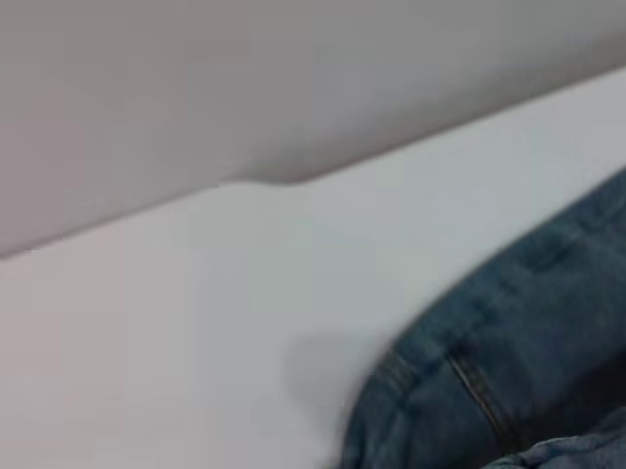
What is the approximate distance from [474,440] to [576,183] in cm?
18.3

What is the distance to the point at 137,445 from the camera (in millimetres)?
321

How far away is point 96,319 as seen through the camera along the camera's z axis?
36.9cm

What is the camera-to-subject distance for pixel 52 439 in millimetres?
330

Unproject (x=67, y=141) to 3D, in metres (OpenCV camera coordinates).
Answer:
(-0.139, -0.056, 0.350)

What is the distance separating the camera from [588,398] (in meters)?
0.312

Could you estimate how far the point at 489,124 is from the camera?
0.424m

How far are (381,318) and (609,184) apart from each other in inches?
6.78

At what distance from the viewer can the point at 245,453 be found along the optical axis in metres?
0.312

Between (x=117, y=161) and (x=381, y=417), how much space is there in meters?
0.221

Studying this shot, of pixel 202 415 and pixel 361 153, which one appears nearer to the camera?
pixel 202 415

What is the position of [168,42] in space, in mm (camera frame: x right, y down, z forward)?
(-74, -104, 321)

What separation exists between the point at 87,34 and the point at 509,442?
29.4 centimetres

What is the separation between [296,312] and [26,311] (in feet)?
0.560

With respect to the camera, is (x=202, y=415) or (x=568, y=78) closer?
(x=202, y=415)

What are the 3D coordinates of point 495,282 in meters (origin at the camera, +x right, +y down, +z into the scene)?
(0.110, 0.027, 0.350)

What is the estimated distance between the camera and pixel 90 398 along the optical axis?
0.341m

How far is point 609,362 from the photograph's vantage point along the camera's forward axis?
0.321m

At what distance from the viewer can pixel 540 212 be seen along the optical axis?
376 millimetres

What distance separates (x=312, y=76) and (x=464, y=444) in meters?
0.232
